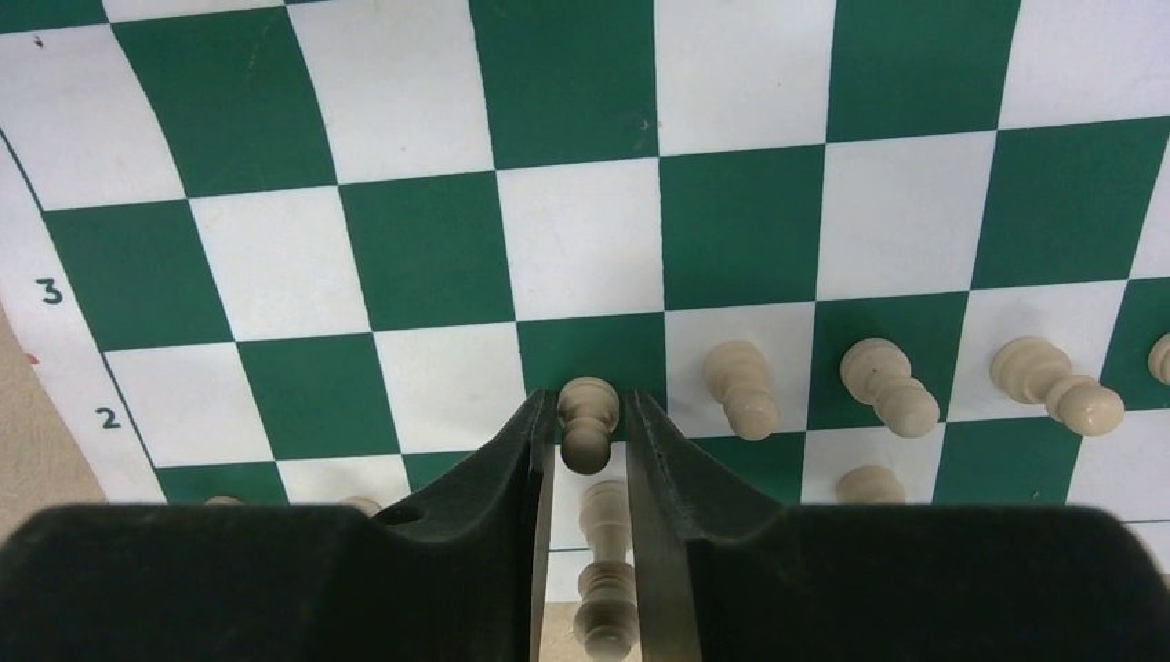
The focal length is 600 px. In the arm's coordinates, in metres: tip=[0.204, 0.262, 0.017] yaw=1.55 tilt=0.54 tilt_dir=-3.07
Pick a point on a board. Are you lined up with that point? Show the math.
Board: at (375, 213)
Where the gripper would land: (589, 401)
Offset right in the picture ~ -0.050 m
Offset up in the picture ~ 0.046 m
Picture right, in the arm's axes = (cos(yaw), sin(yaw)) = (cos(1.55), sin(1.55)) = (0.021, 1.000)
Picture up, in the arm's axes = (-sin(yaw), cos(yaw)) = (-1.000, 0.021)
Move = offset right * picture right + offset up * picture up = -0.050 * (0.021, 1.000) + 0.046 * (-1.000, 0.021) = (-0.047, -0.049) m
Target = tip + move = (0.204, 0.262) + (-0.047, -0.049) = (0.157, 0.213) m
Length of the move = sqrt((-0.047)**2 + (-0.049)**2) = 0.068 m
Lined up (within 0.02 m)? 0.068 >= 0.02, so no
